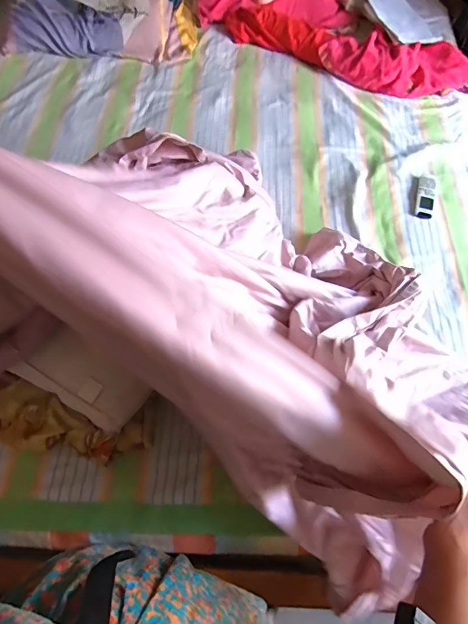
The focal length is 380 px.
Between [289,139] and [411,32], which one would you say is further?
[411,32]

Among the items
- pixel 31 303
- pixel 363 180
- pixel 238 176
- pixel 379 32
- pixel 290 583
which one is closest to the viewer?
pixel 31 303

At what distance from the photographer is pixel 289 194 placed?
111.6 centimetres

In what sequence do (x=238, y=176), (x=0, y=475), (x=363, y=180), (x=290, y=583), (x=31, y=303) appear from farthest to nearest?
1. (x=363, y=180)
2. (x=238, y=176)
3. (x=0, y=475)
4. (x=290, y=583)
5. (x=31, y=303)

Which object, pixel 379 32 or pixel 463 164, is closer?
pixel 463 164

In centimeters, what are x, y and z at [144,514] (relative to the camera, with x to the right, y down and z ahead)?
(-17.7, 40.3, 71.1)

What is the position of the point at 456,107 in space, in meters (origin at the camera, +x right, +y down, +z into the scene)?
(0.738, -0.666, 1.306)

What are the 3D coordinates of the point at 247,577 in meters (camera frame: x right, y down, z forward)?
(0.025, 0.489, 0.648)

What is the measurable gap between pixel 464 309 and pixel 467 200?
375 mm

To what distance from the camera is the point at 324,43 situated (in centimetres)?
135.0

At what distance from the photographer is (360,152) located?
46.82 inches

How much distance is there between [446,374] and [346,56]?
1150 millimetres

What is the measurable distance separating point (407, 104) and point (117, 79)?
0.984m

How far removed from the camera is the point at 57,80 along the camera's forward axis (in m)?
1.363

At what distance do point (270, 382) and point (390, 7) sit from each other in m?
1.623

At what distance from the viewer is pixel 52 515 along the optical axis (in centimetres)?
70.5

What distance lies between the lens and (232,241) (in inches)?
29.41

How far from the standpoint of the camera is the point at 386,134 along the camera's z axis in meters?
1.208

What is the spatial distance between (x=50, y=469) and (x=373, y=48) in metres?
1.531

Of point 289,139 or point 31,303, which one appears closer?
point 31,303

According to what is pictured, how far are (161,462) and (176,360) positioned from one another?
0.453 m

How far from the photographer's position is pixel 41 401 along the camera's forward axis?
2.283ft

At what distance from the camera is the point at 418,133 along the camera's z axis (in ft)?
4.024
